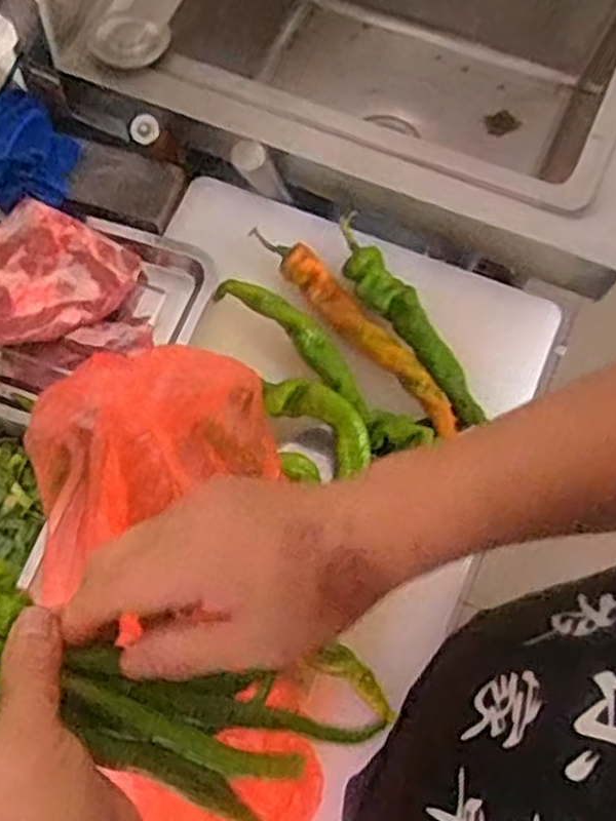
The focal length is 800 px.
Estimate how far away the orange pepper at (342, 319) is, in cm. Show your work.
Opposite edges: (255, 227), (457, 432)
Actual size: about 27.1 cm
Size in the image = sqrt((457 - 255)^2 + (432 - 227)^2) = 288 px
Distance from the camera = focal length * actual size / size in the image = 800 * 27.1 / 288 = 75.3 cm
